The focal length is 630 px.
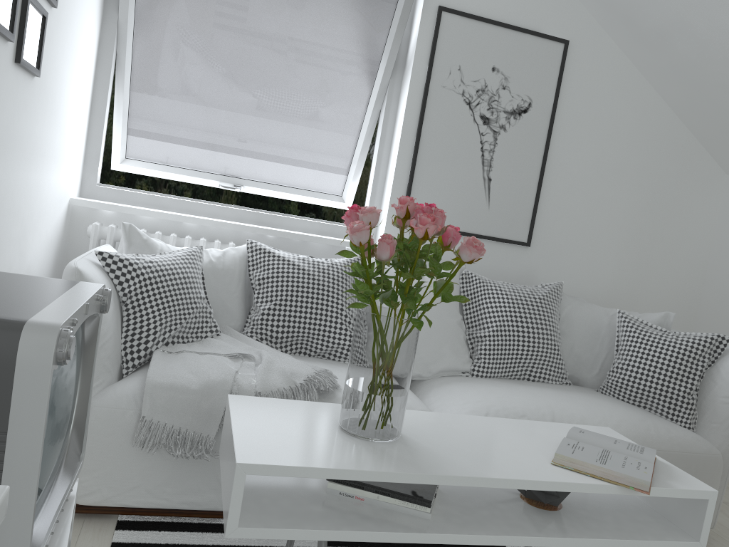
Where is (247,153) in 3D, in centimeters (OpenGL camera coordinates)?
(-62, 64, -335)

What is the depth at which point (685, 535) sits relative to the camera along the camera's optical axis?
1622 mm

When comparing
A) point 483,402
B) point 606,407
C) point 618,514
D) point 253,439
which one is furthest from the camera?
point 606,407

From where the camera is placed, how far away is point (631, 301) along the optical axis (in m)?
3.54

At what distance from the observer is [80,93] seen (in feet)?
8.56

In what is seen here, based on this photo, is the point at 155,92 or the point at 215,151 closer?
the point at 155,92

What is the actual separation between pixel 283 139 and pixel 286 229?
523 mm

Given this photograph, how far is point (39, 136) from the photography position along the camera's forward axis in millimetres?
2073

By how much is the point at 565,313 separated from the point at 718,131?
53.9 inches

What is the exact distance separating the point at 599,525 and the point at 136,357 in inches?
58.6

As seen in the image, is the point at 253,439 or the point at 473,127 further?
the point at 473,127

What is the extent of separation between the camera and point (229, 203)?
23.6ft

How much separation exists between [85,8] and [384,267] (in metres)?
1.83

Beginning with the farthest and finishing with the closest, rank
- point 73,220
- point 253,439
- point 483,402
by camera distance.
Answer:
1. point 73,220
2. point 483,402
3. point 253,439

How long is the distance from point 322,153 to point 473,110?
0.83 m

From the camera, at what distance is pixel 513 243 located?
330 cm

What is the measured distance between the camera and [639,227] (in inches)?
137

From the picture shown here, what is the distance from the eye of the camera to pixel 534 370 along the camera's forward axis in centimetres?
273

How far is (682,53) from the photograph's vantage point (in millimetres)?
3032

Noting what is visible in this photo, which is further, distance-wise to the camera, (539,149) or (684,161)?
(684,161)

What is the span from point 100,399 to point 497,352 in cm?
157

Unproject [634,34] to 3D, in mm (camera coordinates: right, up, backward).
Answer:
(1349, 1193, -3153)

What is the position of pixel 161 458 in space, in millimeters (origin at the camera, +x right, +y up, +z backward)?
(-618, -564, -1926)
